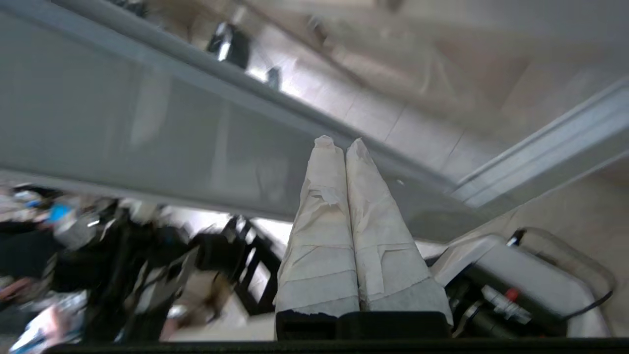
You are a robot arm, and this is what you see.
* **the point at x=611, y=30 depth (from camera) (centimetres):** 30.0
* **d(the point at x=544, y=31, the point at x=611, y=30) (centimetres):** 5.5
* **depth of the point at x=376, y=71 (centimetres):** 117.7
